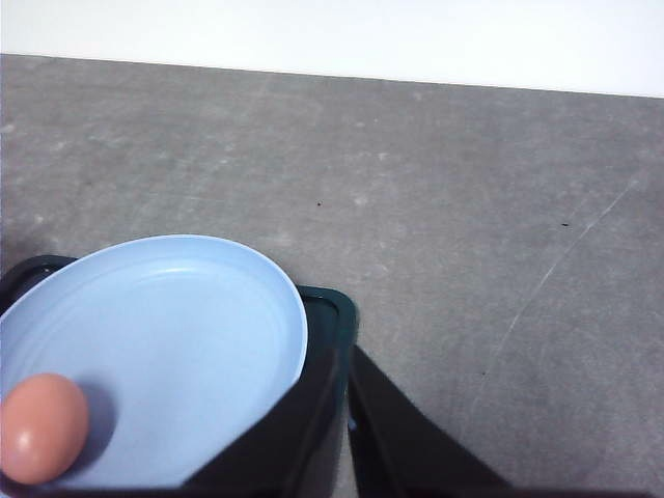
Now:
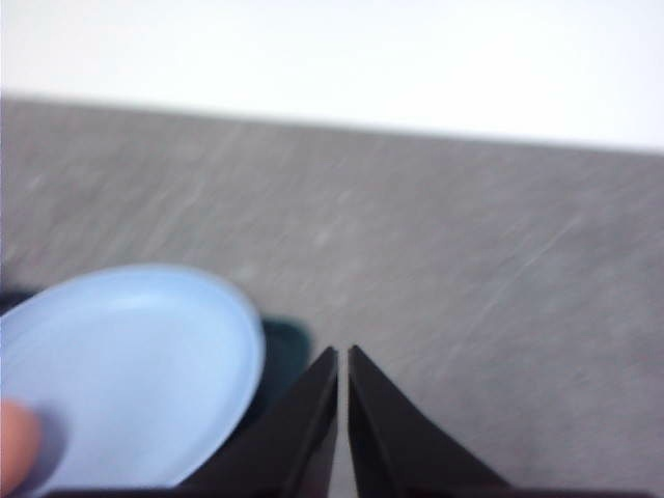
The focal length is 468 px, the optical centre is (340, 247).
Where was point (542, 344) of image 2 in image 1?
[609, 316]
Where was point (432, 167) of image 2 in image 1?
[476, 123]
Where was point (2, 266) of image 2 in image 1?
[31, 234]
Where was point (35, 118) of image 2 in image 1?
[56, 79]
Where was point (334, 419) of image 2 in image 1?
on the gripper
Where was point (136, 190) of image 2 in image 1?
[164, 152]
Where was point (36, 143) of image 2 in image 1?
[59, 105]
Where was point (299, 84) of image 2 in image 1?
[330, 35]
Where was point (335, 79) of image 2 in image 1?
[369, 28]
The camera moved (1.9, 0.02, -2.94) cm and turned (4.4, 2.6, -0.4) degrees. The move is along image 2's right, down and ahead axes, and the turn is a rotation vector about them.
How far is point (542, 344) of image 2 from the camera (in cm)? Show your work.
In image 1: (609, 316)
Lens distortion: small
Without the rotation = (609, 316) rotated by (-4.4, -2.6, 0.4) degrees = (584, 353)
Disparity in x = 584 - 542 = 42 px
Pixels from centre = 584 - 340 = 244 px
Depth = (focal length * move right - pixels from centre * move ahead) / disparity = (468 * 1.9 - 244 * (-2.94)) / 42 = (889.2 - (-717.36)) / 42 = 1606.56 / 42 = 38.3 cm
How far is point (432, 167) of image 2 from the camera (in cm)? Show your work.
In image 1: (476, 123)
Lens distortion: small
Without the rotation = (476, 123) rotated by (-4.4, -2.6, 0.4) degrees = (452, 163)
Disparity in x = 452 - 432 = 20 px
Pixels from centre = 452 - 340 = 112 px
Depth = (focal length * move right - pixels from centre * move ahead) / disparity = (468 * 1.9 - 112 * (-2.94)) / 20 = (889.2 - (-329.28)) / 20 = 1218.48 / 20 = 60.9 cm
